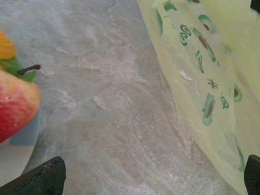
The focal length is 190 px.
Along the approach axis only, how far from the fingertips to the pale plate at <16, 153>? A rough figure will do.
Around 56 millimeters forward.
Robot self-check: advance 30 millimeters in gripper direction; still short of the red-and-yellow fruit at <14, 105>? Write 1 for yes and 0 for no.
1
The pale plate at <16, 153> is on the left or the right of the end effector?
For the pale plate at <16, 153>, it's left.
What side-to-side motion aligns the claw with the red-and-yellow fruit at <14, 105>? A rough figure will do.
Estimate: 111 millimeters left.
